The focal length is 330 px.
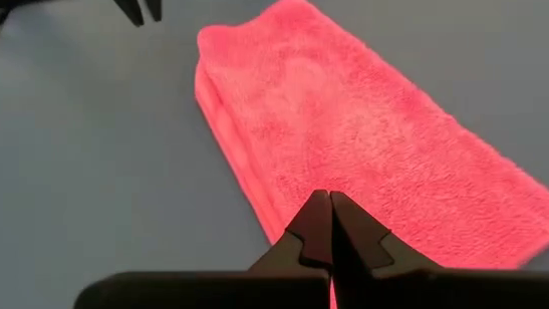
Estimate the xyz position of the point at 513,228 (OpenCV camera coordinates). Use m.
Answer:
(0.138, 0.043, 0.178)

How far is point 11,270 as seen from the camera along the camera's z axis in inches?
9.12

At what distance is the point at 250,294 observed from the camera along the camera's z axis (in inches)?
1.35

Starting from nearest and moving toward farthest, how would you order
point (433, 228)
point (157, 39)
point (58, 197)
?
point (433, 228), point (58, 197), point (157, 39)

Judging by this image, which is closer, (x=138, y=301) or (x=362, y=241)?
(x=138, y=301)

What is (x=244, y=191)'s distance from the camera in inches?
9.26

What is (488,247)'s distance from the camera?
0.176m

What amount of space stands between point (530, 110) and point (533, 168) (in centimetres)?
5.8

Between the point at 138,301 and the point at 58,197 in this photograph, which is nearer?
the point at 138,301

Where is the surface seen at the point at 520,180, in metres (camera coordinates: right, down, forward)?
(0.155, 0.016, 0.194)

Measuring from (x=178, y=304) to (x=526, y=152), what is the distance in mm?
260

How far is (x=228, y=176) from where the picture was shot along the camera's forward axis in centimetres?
25.1

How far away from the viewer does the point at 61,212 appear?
0.258m

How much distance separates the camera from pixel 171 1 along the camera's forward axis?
1.389 ft

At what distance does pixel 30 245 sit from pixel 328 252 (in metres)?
0.261

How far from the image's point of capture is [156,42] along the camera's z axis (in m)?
0.383

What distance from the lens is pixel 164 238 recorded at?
22.6 centimetres

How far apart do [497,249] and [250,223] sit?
0.489 ft

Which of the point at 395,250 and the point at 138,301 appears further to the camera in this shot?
the point at 395,250

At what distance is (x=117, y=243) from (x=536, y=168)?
290 millimetres

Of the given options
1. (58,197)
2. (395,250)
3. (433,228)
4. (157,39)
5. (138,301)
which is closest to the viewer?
(138,301)

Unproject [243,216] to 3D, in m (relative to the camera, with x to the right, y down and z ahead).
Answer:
(-0.021, 0.043, 0.227)

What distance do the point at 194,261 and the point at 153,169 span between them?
0.310 ft
